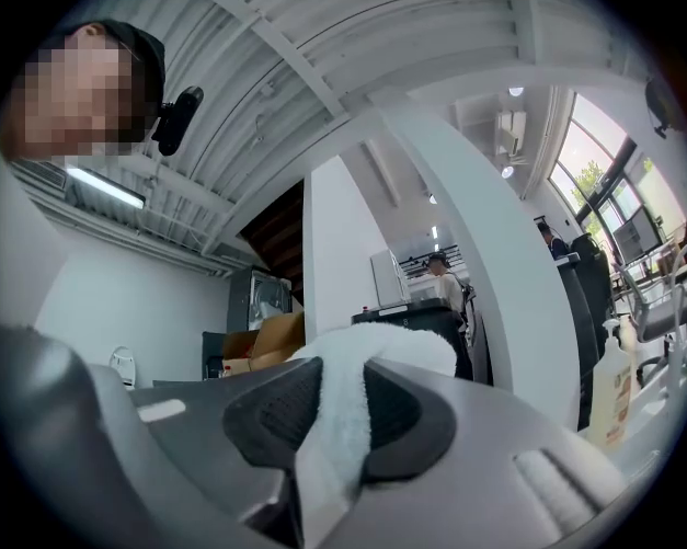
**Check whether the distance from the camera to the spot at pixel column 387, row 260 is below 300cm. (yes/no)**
yes

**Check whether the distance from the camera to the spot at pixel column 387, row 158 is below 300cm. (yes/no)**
no

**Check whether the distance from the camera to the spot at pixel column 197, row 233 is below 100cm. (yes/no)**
no

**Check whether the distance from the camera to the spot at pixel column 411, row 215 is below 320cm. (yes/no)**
no

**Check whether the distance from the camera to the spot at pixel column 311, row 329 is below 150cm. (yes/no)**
yes

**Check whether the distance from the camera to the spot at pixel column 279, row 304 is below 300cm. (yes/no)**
yes

